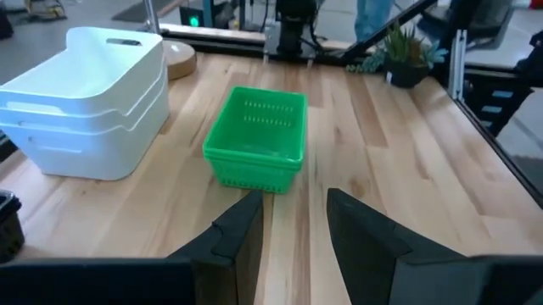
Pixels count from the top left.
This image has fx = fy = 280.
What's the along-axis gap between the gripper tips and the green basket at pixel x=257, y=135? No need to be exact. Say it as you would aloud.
three hundred thirty-five millimetres

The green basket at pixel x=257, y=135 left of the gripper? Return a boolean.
true

